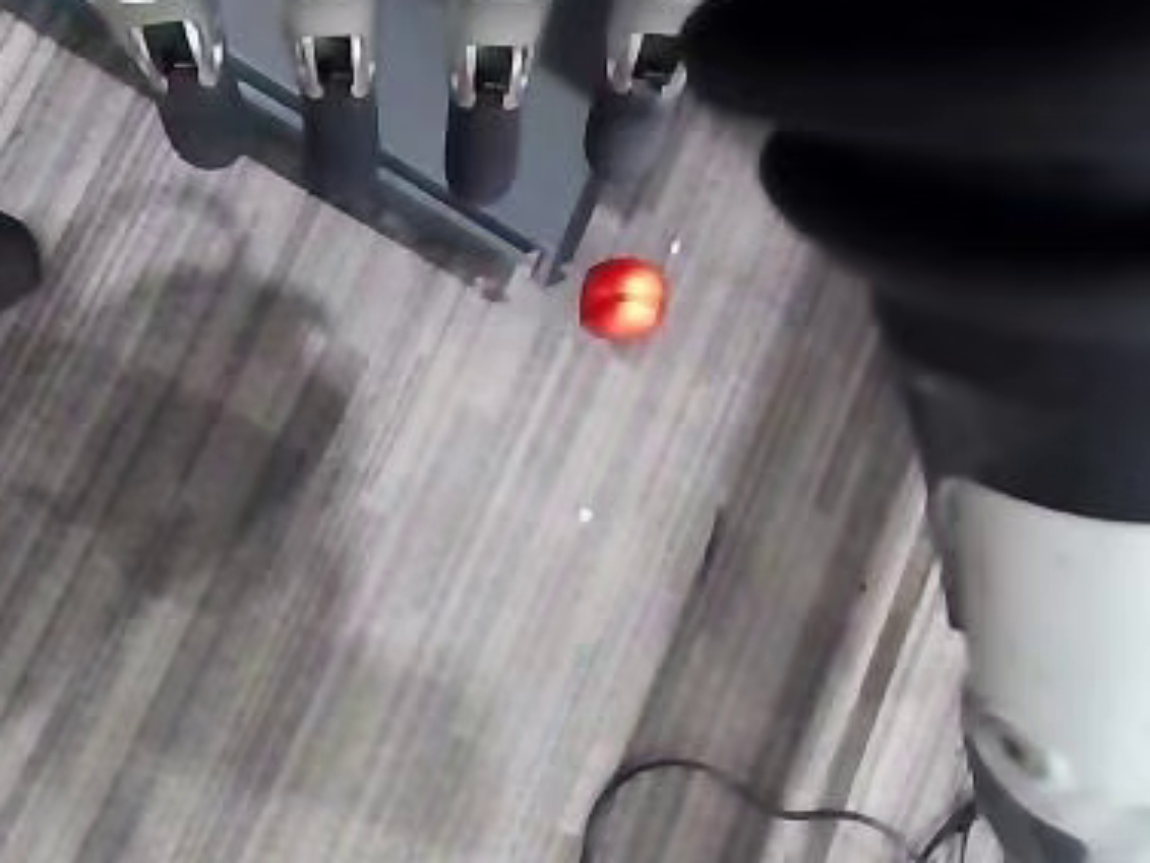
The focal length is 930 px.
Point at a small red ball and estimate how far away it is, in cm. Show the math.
Location: (623, 291)
Edge pixels: (581, 298), (666, 298)
Apparent size = 666 − 581 = 85 px
Actual size ≈ 6.2 cm
Distance from the camera = focal length × actual size / apparent size = 930 × 6.2 / 85 = 67.8 cm
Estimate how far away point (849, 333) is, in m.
0.801
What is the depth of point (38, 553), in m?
0.596
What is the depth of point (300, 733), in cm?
65.6
